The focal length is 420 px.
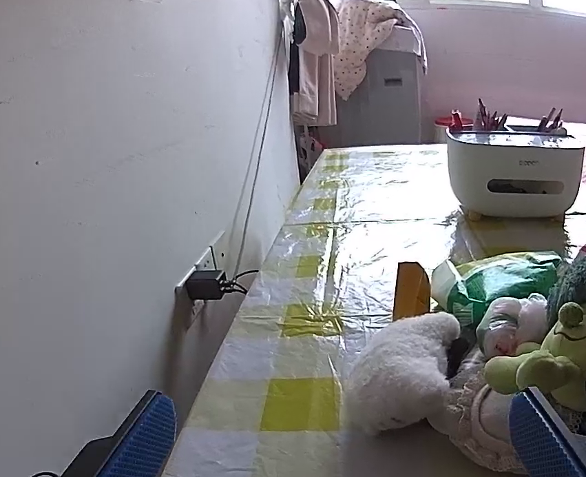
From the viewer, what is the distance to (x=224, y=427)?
0.926 ft

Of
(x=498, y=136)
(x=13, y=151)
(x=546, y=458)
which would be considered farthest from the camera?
(x=498, y=136)

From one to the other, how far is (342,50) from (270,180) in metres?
0.976

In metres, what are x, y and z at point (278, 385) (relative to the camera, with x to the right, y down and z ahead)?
(-0.013, 0.114, 0.318)

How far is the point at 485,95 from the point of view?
2.457 m

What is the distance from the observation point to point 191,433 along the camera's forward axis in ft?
0.918

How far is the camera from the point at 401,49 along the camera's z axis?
196.0 cm

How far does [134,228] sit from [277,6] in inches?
50.31

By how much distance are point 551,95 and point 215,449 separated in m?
2.952

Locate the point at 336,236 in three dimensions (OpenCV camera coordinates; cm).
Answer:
(5.9, -0.4, 57.8)

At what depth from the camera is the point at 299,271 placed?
493 mm

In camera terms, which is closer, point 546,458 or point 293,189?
point 546,458

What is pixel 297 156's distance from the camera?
1791mm

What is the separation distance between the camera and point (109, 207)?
554mm

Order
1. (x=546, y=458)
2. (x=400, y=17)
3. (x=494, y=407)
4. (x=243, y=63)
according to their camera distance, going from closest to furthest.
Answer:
1. (x=546, y=458)
2. (x=494, y=407)
3. (x=243, y=63)
4. (x=400, y=17)

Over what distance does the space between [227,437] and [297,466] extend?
5.8cm

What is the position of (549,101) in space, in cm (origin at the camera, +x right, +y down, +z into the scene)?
(167.7, -96.7, 236.6)

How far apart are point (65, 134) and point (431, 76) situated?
8.221ft

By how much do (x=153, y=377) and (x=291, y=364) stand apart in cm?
37.8

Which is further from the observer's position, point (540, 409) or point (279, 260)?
point (279, 260)

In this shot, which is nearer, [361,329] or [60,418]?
[361,329]

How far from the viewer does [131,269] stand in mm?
600

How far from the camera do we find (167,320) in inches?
27.15
